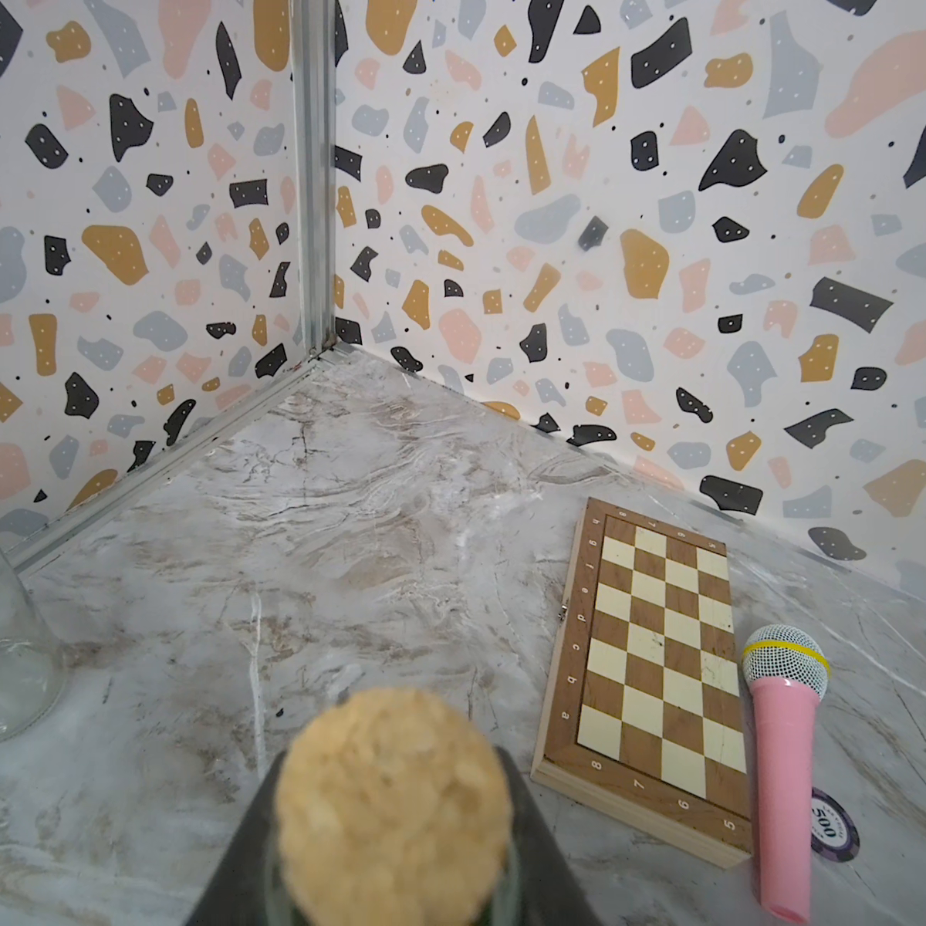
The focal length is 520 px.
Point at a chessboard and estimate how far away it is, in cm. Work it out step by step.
Position in the image: (643, 708)
Edge pixels: (551, 663), (739, 698)
Size in the image = √((739 - 551)² + (698 - 663)²) = 191 px
True size ≈ 12.8 cm
Distance = focal length × true size / size in the image = 520 × 12.8 / 191 = 34.8 cm
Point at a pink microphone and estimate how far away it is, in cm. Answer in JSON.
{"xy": [787, 670], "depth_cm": 35.8}
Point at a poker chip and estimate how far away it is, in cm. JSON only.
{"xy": [833, 834], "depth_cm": 32.6}
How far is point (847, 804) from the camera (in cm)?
34.2
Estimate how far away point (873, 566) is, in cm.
50.0
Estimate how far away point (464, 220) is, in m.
0.549
